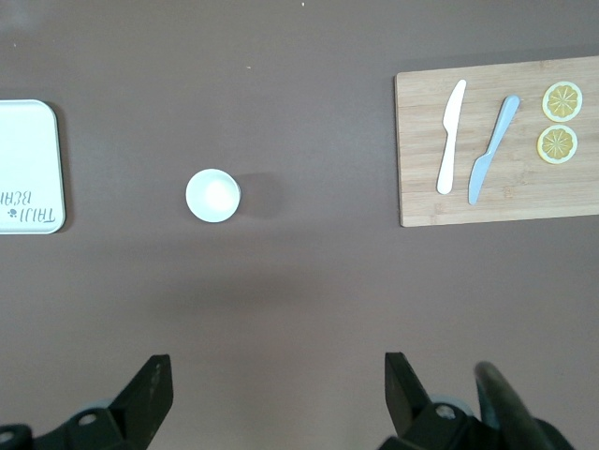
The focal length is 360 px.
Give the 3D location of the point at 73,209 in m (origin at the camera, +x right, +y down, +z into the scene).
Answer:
(-0.390, -0.029, 0.614)

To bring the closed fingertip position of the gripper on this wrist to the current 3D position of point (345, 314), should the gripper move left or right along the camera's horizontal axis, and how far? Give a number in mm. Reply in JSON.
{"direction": "right", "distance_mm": 85}

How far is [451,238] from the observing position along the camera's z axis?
589 mm

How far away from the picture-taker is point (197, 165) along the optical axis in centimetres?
59.6

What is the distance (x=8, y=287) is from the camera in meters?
0.635

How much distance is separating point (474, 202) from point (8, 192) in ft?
2.534

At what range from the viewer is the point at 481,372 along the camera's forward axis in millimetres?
138

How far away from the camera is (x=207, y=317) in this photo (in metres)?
0.623

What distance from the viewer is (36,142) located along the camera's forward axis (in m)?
0.600

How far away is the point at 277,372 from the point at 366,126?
442 mm

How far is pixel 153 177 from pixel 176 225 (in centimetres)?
8.7

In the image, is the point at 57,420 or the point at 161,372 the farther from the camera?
the point at 57,420

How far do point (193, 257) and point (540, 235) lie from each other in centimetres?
57.3

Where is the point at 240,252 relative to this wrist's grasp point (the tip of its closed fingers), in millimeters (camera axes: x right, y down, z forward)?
(-93, -16, 445)

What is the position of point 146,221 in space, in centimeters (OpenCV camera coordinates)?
(-26.2, -0.8, 61.0)

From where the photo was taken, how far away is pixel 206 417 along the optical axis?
644 mm

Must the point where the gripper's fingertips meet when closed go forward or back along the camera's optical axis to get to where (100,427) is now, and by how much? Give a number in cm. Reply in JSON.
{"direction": "back", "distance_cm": 6.4}

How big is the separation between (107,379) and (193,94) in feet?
1.712

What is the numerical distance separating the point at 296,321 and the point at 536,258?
1.343 ft

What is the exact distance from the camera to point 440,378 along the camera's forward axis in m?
0.616

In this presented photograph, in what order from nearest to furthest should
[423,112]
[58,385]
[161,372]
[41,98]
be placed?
[161,372], [423,112], [41,98], [58,385]

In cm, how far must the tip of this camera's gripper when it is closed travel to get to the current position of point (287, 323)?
46.7

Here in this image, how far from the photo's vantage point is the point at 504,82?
1.788ft

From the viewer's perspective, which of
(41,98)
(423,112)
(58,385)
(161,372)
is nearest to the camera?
(161,372)

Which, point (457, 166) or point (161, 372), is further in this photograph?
point (457, 166)

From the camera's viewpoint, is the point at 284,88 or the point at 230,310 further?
the point at 230,310

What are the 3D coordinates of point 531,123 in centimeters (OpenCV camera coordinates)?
(35.2, -15.8, 55.1)
